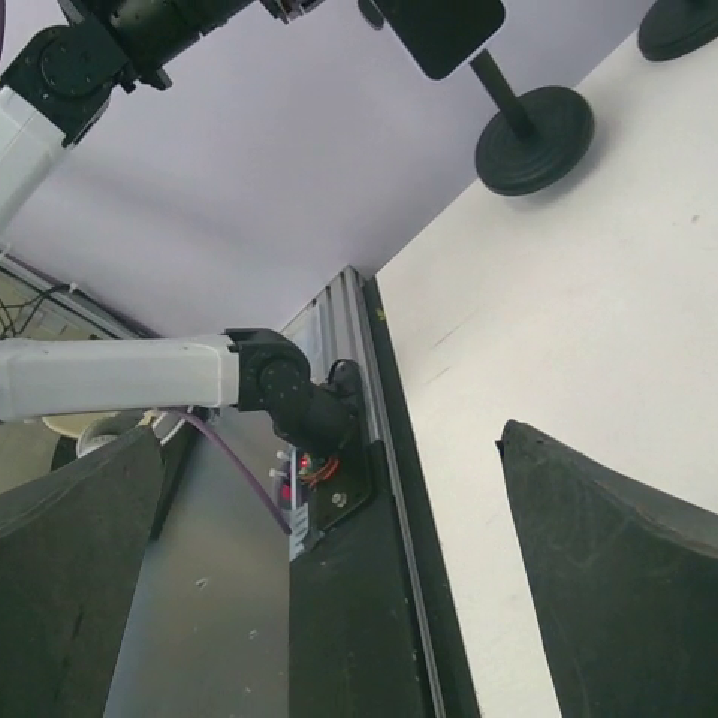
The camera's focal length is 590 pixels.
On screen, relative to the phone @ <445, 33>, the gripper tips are lower.
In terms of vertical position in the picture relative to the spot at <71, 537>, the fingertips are further up.
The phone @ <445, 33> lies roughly 388 millimeters from the fingertips.
